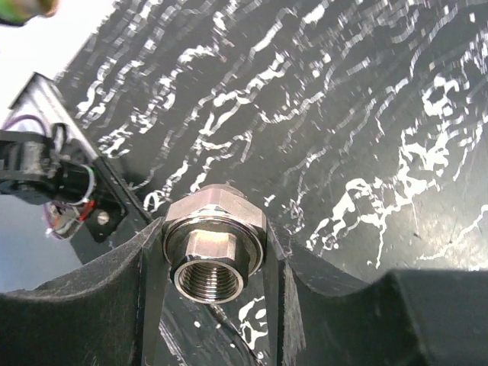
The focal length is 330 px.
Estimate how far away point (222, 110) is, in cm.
44.7
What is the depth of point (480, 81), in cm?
31.8
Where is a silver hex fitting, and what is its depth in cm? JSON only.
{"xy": [214, 228], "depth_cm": 12.0}
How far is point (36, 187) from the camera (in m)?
0.418
